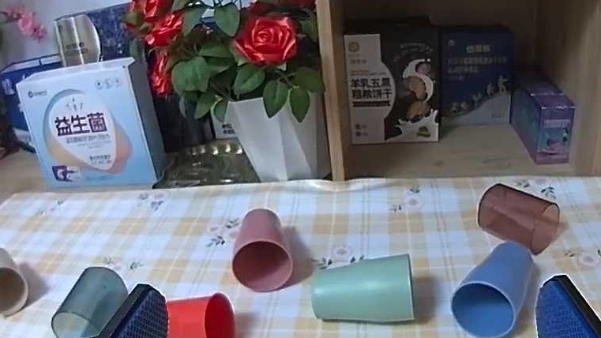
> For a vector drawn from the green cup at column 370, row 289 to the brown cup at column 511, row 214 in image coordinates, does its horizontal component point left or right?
right
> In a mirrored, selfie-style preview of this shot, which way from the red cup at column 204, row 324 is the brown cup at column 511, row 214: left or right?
left
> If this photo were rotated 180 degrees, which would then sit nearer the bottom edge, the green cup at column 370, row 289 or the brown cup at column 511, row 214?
the brown cup
